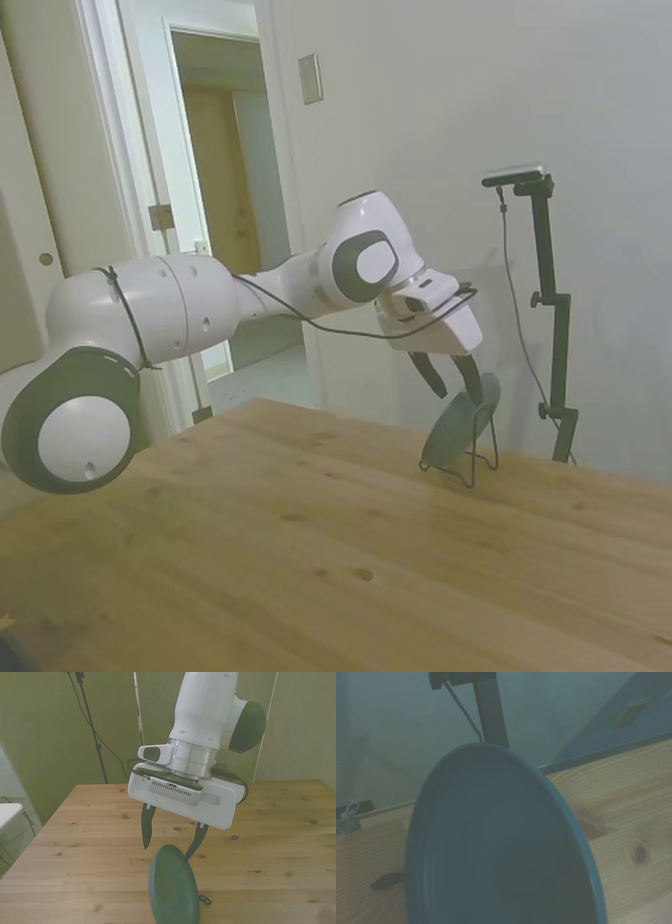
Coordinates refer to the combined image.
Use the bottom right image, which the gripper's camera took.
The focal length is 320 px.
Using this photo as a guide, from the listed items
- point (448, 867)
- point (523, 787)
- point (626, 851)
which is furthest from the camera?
point (626, 851)

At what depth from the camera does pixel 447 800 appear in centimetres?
25.3

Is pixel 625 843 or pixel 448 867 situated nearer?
pixel 448 867

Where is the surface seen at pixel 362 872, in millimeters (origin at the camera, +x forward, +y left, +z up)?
(297, 128, -67)

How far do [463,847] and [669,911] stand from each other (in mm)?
224

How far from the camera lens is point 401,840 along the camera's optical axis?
1.029 feet

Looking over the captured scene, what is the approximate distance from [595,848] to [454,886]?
15.7 centimetres

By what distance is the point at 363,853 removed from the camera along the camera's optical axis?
303mm

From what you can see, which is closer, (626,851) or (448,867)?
(448,867)

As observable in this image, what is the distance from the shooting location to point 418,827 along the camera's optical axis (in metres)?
0.269

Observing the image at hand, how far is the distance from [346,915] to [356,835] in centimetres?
7.2

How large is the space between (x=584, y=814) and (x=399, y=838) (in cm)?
19.4

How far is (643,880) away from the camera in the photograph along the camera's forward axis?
335 millimetres

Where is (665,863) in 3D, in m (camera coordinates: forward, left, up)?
(0.347, -0.173, -0.068)

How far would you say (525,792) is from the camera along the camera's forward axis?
0.648ft

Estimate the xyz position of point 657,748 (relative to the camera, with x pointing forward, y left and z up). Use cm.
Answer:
(40.0, -18.9, 6.2)

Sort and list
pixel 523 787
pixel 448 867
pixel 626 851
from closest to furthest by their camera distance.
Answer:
pixel 523 787 → pixel 448 867 → pixel 626 851

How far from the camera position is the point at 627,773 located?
0.381 metres

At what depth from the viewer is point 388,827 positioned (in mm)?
317

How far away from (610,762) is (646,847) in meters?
0.104

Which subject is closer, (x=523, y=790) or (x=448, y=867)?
(x=523, y=790)

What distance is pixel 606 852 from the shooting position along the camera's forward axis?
1.113ft

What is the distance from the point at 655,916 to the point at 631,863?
0.054 metres
